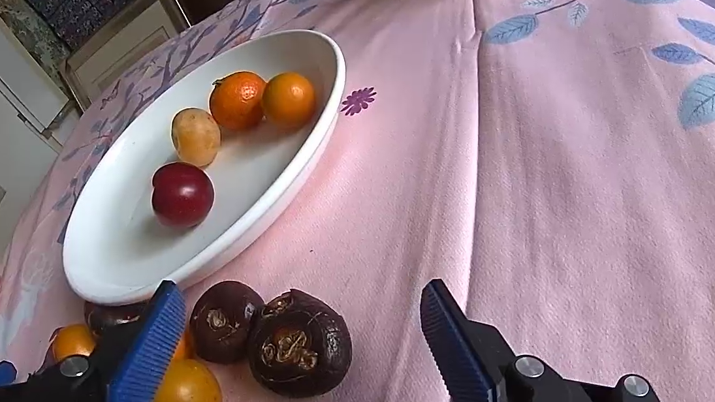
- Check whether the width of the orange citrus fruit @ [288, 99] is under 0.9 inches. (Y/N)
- N.
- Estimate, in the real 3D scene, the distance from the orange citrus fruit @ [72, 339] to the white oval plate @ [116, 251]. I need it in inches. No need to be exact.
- 3 inches or so.
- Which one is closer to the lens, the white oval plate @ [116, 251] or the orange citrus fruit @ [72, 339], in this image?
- The orange citrus fruit.
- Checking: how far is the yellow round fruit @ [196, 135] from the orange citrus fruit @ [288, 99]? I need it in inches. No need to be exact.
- About 3 inches, straight-line.
